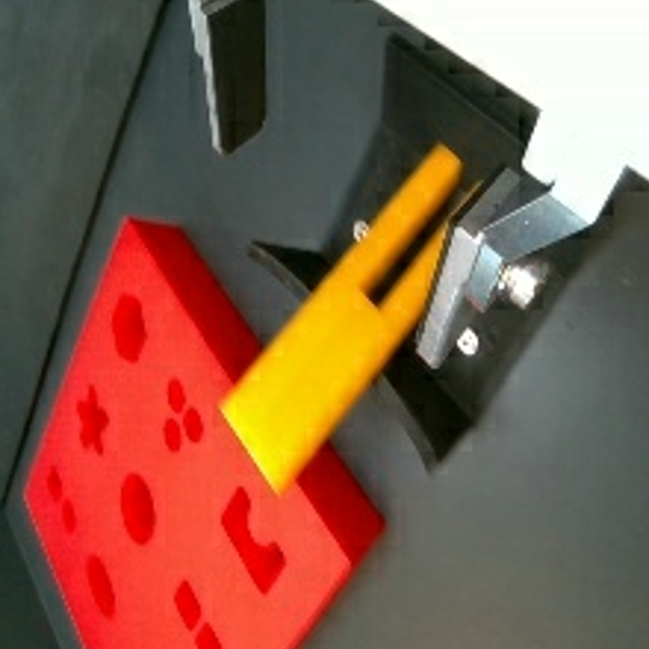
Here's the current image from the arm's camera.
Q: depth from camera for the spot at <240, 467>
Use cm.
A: 27.2
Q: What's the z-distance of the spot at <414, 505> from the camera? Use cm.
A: 27.3
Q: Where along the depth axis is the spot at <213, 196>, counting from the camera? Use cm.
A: 34.2
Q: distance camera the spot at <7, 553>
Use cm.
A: 48.4
